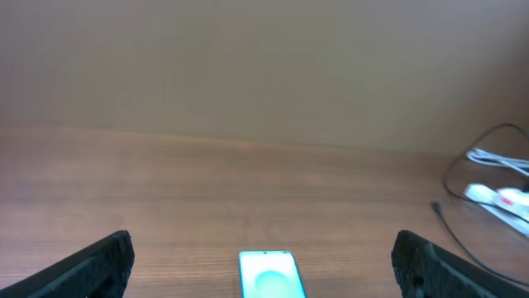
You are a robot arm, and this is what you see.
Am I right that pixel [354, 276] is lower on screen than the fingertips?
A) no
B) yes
B) yes
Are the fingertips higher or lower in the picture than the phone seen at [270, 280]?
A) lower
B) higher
B) higher
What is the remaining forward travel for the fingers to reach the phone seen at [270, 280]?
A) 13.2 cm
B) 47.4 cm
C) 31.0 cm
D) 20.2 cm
A) 13.2 cm
